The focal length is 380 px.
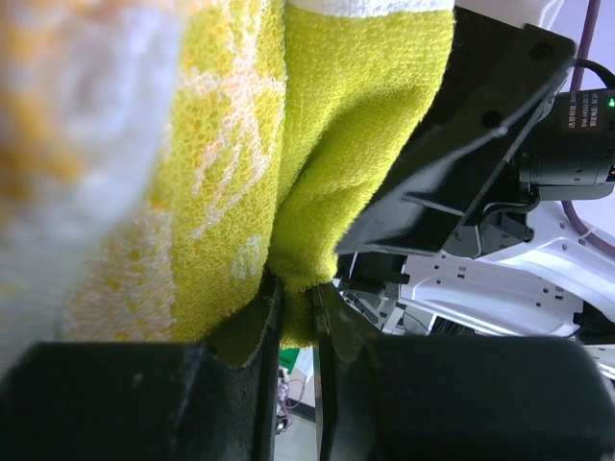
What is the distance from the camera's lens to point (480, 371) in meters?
0.033

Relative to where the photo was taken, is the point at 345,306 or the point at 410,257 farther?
the point at 410,257

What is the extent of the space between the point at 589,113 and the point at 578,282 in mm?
219

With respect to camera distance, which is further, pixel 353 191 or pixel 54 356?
pixel 353 191

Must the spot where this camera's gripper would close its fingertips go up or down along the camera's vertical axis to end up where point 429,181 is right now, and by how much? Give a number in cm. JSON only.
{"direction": "up", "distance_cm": 3.8}

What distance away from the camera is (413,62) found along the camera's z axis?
9.6 cm

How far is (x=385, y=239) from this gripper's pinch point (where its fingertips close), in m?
0.039

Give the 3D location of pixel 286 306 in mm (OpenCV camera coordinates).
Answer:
(-8, 26, 133)

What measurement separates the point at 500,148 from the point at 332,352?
0.387 feet

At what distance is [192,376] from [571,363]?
35 mm

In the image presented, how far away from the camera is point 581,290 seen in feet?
1.205

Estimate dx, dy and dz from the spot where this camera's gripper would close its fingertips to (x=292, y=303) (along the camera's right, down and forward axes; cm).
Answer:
(-0.2, 0.7, -1.6)

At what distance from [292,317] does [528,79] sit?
0.126 m

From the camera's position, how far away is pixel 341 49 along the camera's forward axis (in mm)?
86

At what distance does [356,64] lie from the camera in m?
0.090

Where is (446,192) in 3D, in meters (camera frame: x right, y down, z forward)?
(0.057, -0.017, 0.155)

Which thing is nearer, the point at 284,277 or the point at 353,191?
the point at 353,191

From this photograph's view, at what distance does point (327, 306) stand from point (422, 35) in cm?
7.3

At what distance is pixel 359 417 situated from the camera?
49mm

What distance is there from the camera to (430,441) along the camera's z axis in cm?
2.9

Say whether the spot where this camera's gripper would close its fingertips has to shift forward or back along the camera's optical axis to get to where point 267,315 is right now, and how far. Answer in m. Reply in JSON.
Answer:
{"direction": "back", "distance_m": 0.053}

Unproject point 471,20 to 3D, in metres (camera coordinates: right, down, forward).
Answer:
(0.070, -0.091, 0.160)

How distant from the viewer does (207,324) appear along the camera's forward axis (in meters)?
0.100

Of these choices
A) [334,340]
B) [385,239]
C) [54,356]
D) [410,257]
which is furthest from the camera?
[410,257]

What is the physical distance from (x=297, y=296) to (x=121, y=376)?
10.3cm

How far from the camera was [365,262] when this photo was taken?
1.605 feet

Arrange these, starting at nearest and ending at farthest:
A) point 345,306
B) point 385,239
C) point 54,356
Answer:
point 54,356 → point 345,306 → point 385,239
